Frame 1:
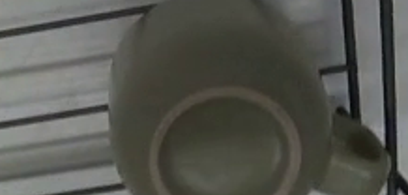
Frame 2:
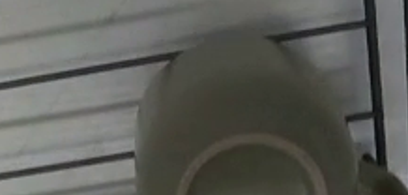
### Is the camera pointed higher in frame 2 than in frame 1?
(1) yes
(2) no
(1)

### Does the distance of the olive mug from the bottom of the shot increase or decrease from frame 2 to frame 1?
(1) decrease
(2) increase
(2)

